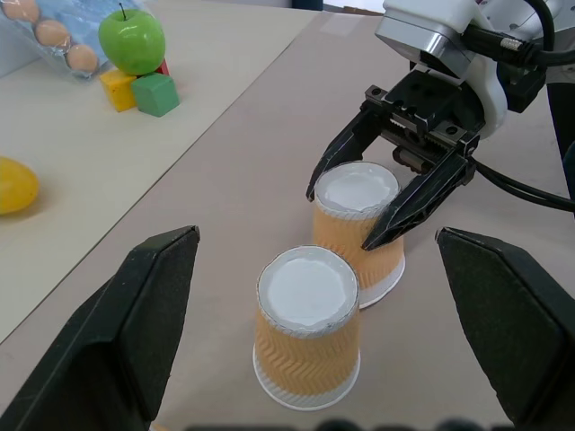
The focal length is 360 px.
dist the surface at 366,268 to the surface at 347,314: 69 millimetres
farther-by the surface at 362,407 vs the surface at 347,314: 45 millimetres
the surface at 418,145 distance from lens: 237 millimetres
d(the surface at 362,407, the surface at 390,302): 75 millimetres
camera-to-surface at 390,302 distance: 257 millimetres
